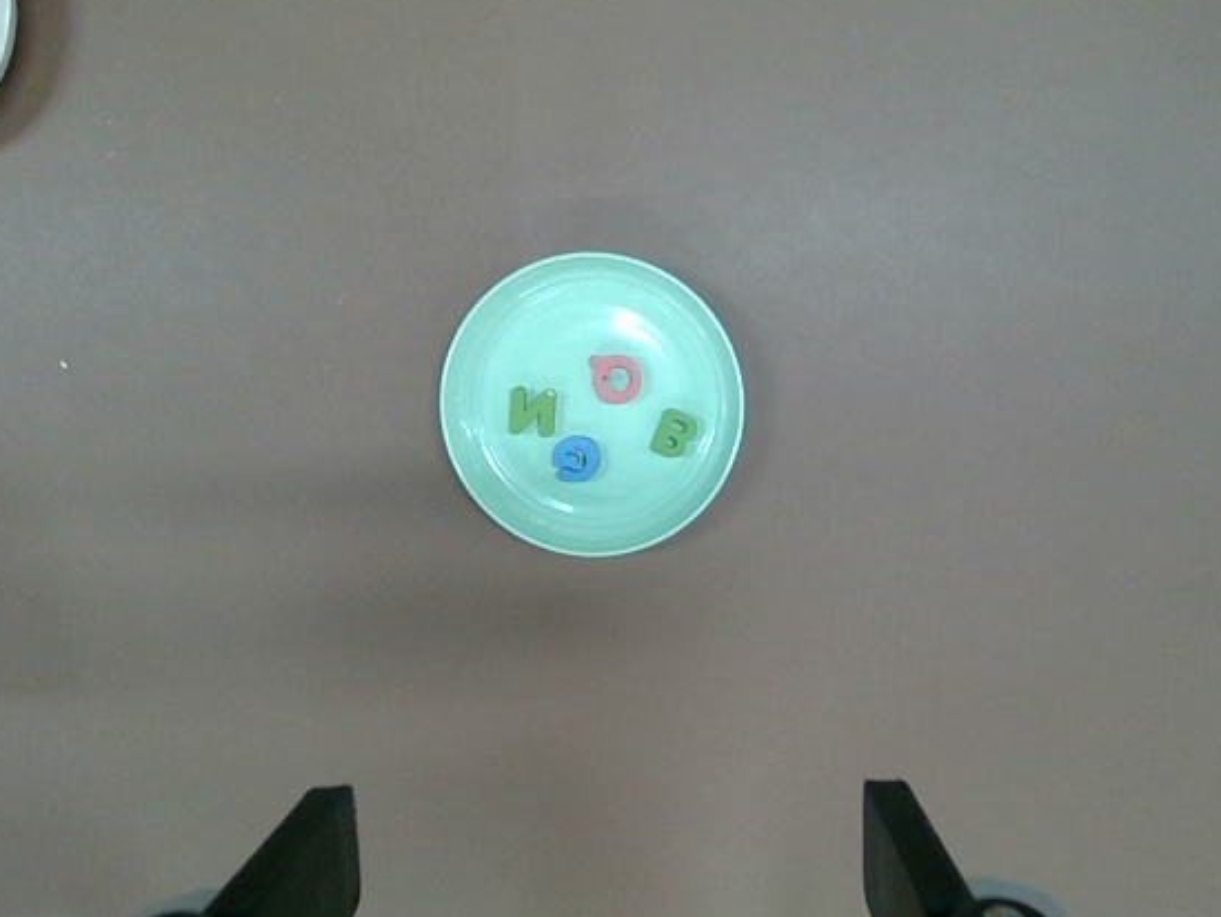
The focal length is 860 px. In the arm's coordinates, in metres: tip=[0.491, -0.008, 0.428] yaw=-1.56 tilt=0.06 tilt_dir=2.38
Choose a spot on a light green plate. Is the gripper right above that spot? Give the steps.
Light green plate: at (589, 387)
Going straight down, the gripper lands at: (670, 474)
Gap right in the image ≈ -0.053 m
Gap up in the image ≈ 0.060 m
Image right, in the arm's axes = (cos(yaw), sin(yaw)) = (cos(-1.56), sin(-1.56)) = (0.011, -1.000)
Image up, in the arm's axes = (-sin(yaw), cos(yaw)) = (1.000, 0.011)
Move = gap right × image right + gap up × image up = -0.053 × (0.011, -1.000) + 0.060 × (1.000, 0.011) = (0.059, 0.054) m
New position = tip + move = (0.491, -0.008) + (0.059, 0.054) = (0.550, 0.046) m
Distance to move = √(0.059² + 0.054²) = 0.080 m
Lined up (within 0.02 m)? 0.080 ≥ 0.02, so no
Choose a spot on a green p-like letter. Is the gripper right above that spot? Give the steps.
Green p-like letter: at (540, 409)
Going straight down, the gripper lands at: (670, 474)
Gap right in the image ≈ -0.087 m
Gap up in the image ≈ 0.045 m
Image right, in the arm's axes = (cos(yaw), sin(yaw)) = (cos(-1.56), sin(-1.56)) = (0.011, -1.000)
Image up, in the arm's axes = (-sin(yaw), cos(yaw)) = (1.000, 0.011)
Move = gap right × image right + gap up × image up = -0.087 × (0.011, -1.000) + 0.045 × (1.000, 0.011) = (0.044, 0.087) m
New position = tip + move = (0.491, -0.008) + (0.044, 0.087) = (0.535, 0.079) m
Distance to move = √(0.044² + 0.087²) = 0.097 m
Lined up (within 0.02 m)? 0.097 ≥ 0.02, so no
